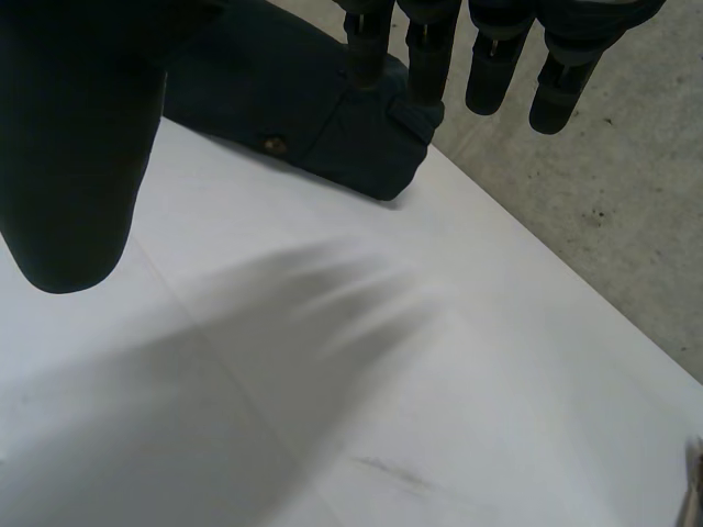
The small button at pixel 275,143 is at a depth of 0.39 m.
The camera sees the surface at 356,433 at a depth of 0.23 m.
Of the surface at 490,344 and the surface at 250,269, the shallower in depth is the surface at 250,269.
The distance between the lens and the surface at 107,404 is 0.18 m.
